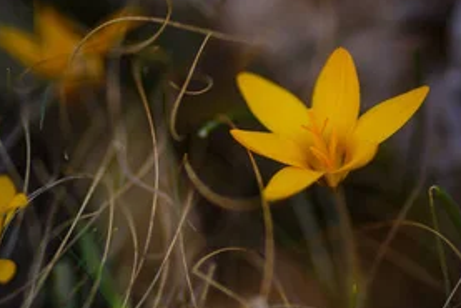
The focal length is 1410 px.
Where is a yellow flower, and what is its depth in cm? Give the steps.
Location: (320, 125)
Endpoints: (240, 144), (425, 97)
Size in the image = sqrt((425 - 240)^2 + (144 - 97)^2) = 191 px
True size ≈ 4.8 cm
Depth = focal length * true size / size in the image = 1410 * 4.8 / 191 = 35.4 cm
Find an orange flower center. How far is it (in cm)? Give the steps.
Location: (325, 145)
Endpoints: (312, 110), (335, 170)
Size in the image = sqrt((335 - 312)^2 + (170 - 110)^2) = 64 px
True size ≈ 1.6 cm
Depth = focal length * true size / size in the image = 1410 * 1.6 / 64 = 35.2 cm
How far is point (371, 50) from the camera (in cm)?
45.4
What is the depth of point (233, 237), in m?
0.390
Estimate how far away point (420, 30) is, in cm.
44.8
